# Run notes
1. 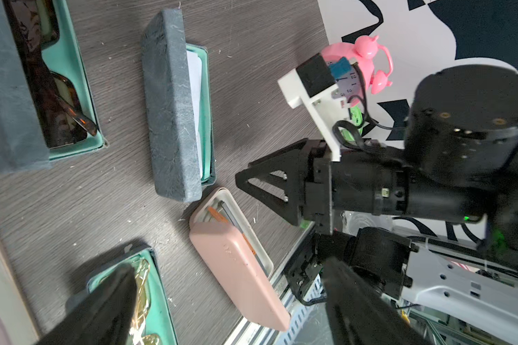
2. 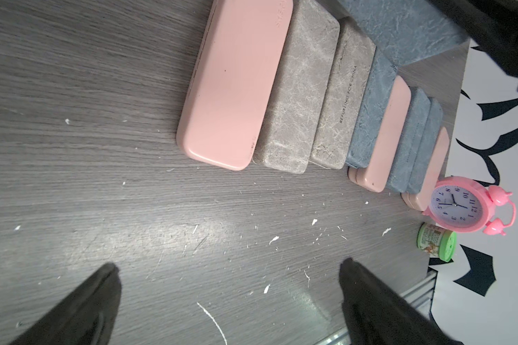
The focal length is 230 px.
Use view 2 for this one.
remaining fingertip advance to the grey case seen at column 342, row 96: 200 millimetres.
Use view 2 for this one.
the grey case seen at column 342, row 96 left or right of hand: Right.
